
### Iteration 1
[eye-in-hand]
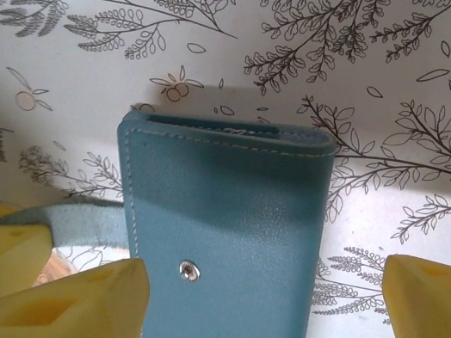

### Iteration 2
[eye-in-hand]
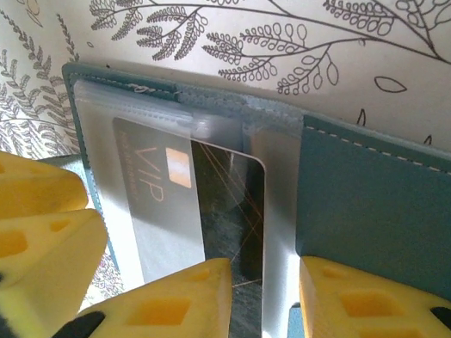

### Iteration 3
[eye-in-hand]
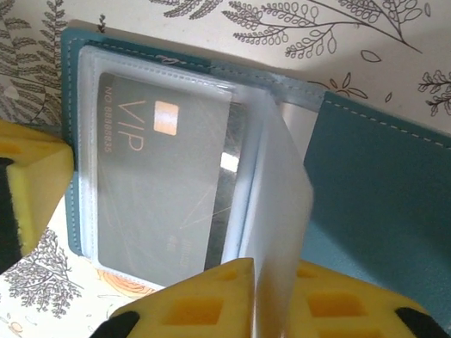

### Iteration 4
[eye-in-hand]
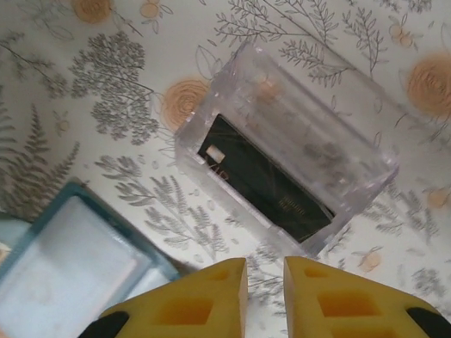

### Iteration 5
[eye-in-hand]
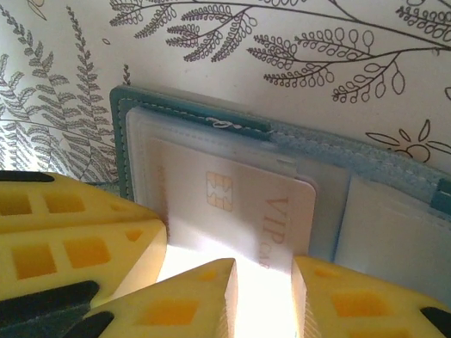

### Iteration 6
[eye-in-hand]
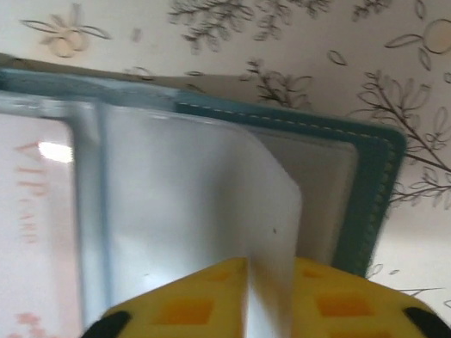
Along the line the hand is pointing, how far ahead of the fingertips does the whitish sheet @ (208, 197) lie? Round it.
1cm
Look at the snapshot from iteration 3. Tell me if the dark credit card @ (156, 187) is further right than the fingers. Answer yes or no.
No
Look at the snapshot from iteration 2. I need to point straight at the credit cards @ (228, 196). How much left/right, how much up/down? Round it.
1cm to the left and 2cm up
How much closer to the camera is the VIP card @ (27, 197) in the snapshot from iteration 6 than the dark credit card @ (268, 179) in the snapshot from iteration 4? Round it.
10cm
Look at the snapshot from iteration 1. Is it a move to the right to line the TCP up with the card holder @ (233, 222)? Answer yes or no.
No
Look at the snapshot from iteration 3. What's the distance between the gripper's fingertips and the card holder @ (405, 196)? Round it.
4cm
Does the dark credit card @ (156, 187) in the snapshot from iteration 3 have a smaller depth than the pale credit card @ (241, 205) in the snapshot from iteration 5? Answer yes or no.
No
